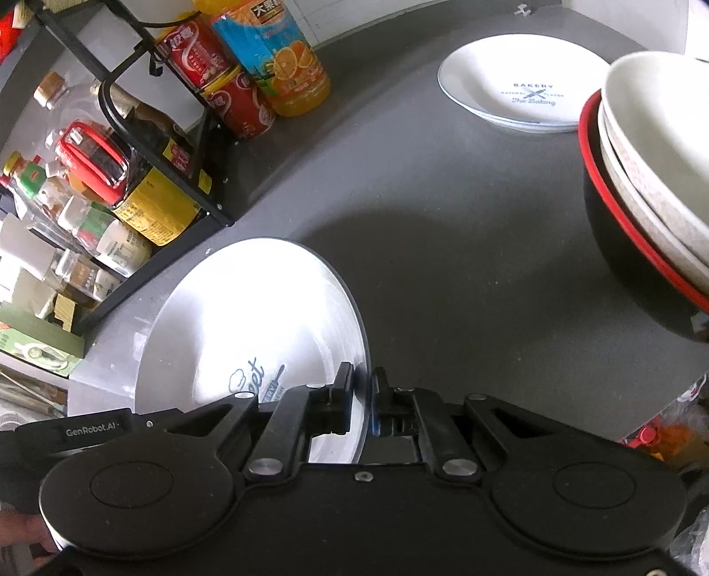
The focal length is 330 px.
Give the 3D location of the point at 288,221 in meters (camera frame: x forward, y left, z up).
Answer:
(0.290, 0.070, 0.064)

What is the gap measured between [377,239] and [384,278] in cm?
3.4

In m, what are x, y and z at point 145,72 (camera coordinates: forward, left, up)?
(0.280, 0.283, 0.283)

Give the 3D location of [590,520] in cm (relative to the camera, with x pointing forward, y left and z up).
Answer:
(3.5, -3.7, -3.8)

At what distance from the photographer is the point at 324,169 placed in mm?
302

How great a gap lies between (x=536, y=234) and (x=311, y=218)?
0.599 feet

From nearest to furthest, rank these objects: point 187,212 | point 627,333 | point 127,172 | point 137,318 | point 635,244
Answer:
point 635,244 < point 627,333 < point 127,172 < point 187,212 < point 137,318

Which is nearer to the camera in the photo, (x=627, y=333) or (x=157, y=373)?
(x=627, y=333)

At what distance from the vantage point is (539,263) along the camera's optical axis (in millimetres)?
189

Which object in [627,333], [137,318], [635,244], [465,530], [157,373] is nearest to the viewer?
[465,530]

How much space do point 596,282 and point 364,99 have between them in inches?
12.15

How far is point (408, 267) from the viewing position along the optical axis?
22.3cm

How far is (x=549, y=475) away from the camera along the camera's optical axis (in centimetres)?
4.9

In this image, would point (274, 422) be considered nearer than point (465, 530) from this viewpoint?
No

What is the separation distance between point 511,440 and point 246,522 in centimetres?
5.5

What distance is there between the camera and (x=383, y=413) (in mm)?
95

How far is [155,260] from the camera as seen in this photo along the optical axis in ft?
1.069

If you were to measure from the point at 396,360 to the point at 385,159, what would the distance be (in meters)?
0.178

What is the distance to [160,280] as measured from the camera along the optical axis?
1.117ft

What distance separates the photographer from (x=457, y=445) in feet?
0.207

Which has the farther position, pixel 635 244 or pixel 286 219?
pixel 286 219

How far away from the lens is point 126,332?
334 millimetres

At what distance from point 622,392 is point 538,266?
9.6 cm
